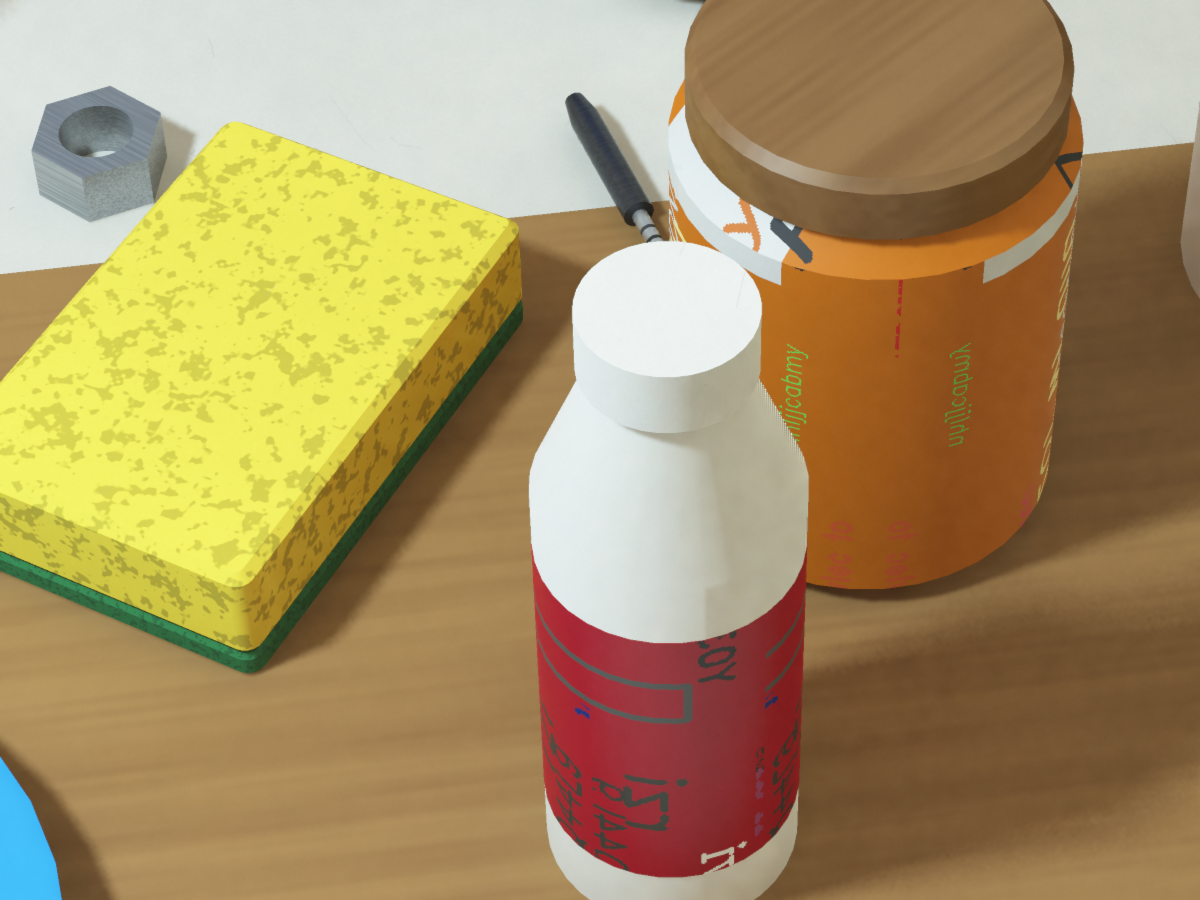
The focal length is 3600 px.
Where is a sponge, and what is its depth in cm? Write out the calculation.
Position in the image: (246, 390)
Edges: (74, 601), (392, 177)
Size in the image = √((392 - 74)² + (601 - 177)²) = 530 px
Actual size ≈ 11.2 cm
Depth = focal length × actual size / size in the image = 3600 × 11.2 / 530 = 76.1 cm
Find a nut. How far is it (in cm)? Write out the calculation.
Position in the image: (93, 133)
Edges: (34, 166), (164, 141)
Size in the image = √((164 - 34)² + (166 - 141)²) = 132 px
Actual size ≈ 2.9 cm
Depth = focal length × actual size / size in the image = 3600 × 2.9 / 132 = 79.1 cm
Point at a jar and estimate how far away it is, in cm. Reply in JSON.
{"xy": [893, 254], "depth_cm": 63.6}
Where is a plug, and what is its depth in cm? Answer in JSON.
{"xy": [611, 166], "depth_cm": 78.0}
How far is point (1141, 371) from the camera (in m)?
0.745
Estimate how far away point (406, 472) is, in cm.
72.8
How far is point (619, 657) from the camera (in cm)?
60.0
